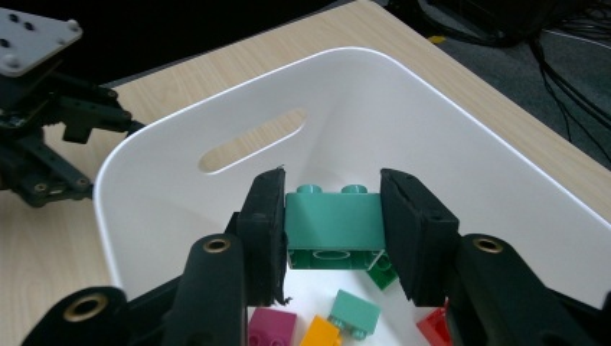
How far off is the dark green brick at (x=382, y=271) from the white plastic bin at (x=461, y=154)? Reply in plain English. Roughly 4.5 in.
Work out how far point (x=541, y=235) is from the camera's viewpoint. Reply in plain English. Around 6.4 in.
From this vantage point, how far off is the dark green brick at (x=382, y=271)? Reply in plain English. 9.7 in.
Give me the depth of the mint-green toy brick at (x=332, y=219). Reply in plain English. 3.8 in, roughly.
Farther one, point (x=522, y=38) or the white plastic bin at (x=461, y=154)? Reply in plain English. Looks like point (x=522, y=38).
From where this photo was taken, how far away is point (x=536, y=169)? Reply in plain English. It's roughly 5.9 in from the lens.
